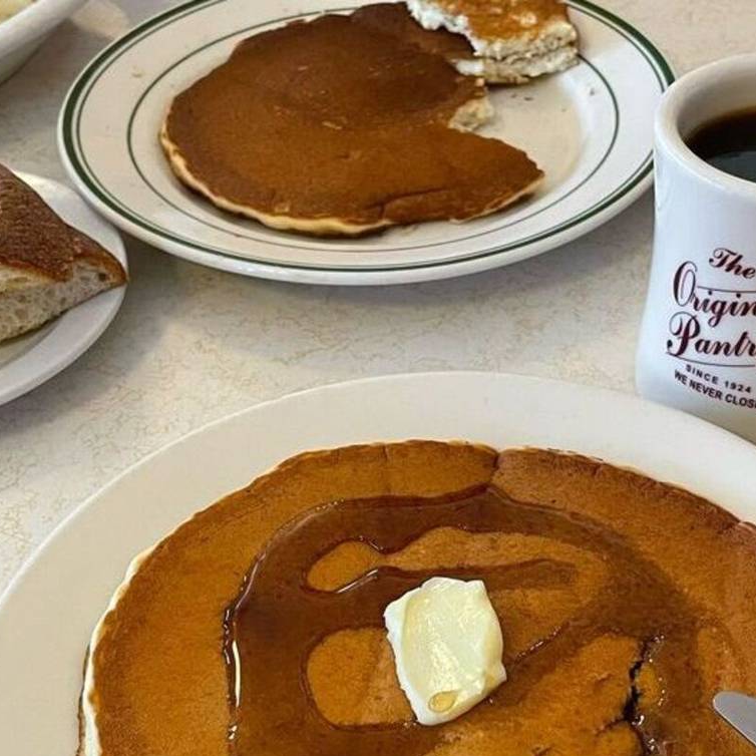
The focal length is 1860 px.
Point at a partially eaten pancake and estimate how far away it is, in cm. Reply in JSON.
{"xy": [340, 134], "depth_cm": 77.3}
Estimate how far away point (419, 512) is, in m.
0.583
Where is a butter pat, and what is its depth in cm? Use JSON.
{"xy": [445, 647], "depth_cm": 53.2}
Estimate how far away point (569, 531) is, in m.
0.575
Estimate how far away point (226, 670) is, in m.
0.541
